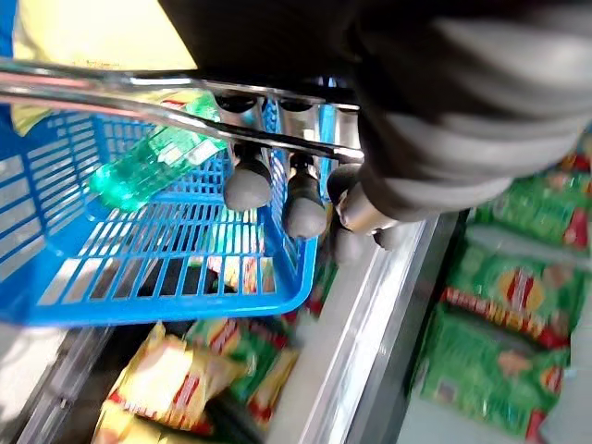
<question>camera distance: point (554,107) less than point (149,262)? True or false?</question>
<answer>True.</answer>
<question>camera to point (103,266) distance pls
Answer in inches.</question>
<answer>13.0 inches.</answer>
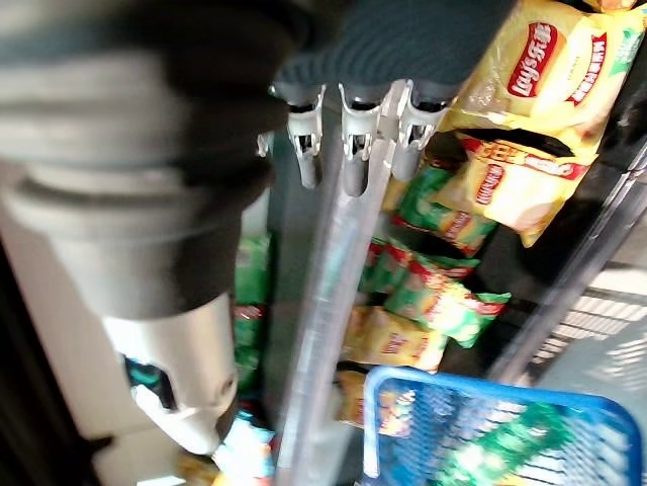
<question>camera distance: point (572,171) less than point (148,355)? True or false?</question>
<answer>False.</answer>
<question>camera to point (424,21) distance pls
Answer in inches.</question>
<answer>2.6 inches.</answer>
